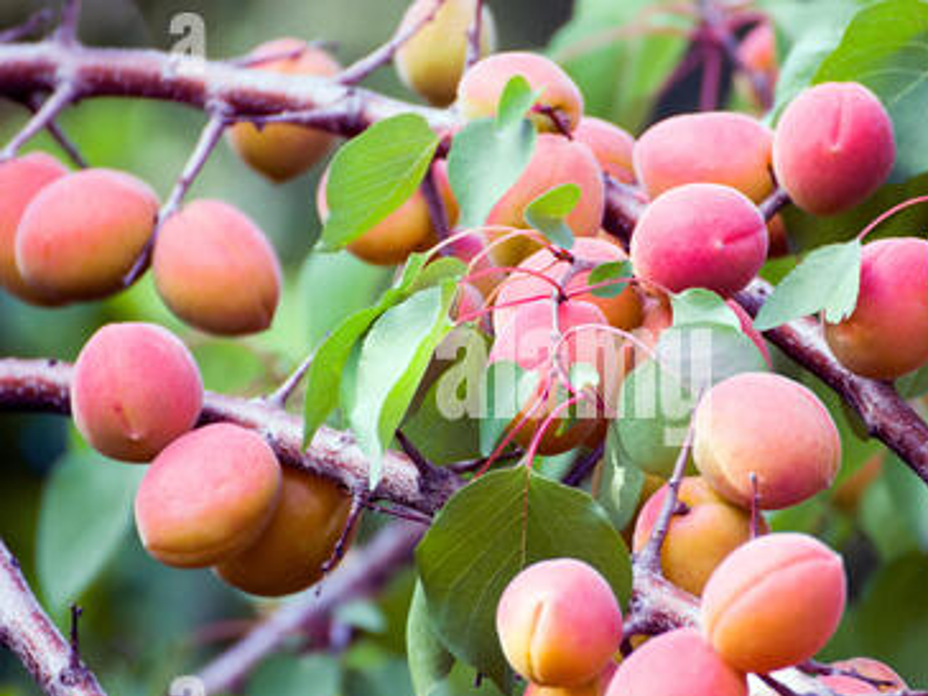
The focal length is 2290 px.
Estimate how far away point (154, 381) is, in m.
0.80
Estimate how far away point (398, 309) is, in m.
0.73
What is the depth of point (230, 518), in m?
0.78
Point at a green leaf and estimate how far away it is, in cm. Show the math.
Position in the image: (503, 551)
Edges: (429, 610), (590, 498)
Size in pixels = √((590 − 429)² + (610 − 498)²) = 196 px
True size ≈ 6.1 cm
Depth = focal length × true size ÷ size in pixels = 2290 × 6.1 ÷ 196 = 71.3 cm
